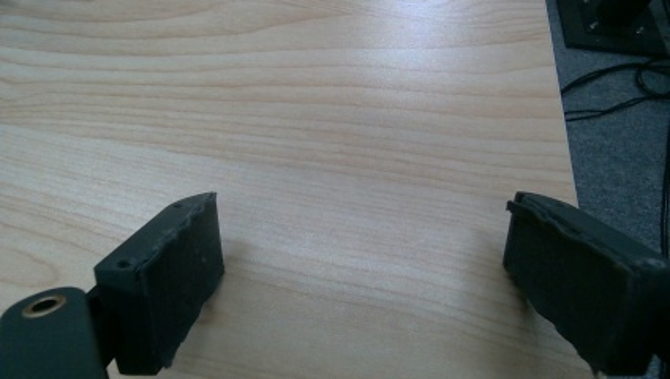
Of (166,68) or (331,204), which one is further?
(166,68)

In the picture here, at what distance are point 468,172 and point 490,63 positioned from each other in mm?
55

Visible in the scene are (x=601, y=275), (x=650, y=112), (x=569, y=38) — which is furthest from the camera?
(x=569, y=38)

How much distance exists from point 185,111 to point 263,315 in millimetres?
80

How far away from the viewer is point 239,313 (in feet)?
0.31

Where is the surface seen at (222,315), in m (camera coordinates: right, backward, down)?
(-0.031, -0.094, 0.034)

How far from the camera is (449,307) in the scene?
3.74 inches

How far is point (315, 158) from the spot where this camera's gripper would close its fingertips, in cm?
2.5

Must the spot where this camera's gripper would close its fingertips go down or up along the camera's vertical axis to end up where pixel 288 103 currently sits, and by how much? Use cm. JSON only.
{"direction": "up", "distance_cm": 4.1}

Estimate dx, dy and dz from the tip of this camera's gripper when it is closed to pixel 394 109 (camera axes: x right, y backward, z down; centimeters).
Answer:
(1.4, -1.6, -3.8)

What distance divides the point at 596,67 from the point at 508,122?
1.24 metres

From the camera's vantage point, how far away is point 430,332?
0.09 meters

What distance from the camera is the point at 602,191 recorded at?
856 millimetres

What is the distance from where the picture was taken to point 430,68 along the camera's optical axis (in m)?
0.14

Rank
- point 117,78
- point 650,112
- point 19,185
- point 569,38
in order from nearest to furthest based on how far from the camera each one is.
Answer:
point 19,185 → point 117,78 → point 650,112 → point 569,38

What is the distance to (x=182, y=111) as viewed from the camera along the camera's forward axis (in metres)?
0.13

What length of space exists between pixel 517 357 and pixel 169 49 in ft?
0.54

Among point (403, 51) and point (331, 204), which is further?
point (403, 51)

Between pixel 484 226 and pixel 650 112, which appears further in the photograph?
pixel 650 112

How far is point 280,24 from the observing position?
0.494 feet

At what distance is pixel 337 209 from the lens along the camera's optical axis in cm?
10.9

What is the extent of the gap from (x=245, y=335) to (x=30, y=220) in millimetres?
79

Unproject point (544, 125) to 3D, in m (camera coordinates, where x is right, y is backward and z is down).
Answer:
(0.077, -0.125, -0.024)

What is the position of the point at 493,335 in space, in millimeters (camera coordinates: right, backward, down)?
(43, -92, 39)

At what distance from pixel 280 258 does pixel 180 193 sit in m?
0.04

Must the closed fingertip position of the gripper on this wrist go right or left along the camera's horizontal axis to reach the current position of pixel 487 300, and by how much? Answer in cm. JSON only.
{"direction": "right", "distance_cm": 3.4}

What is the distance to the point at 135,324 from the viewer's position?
0.06m
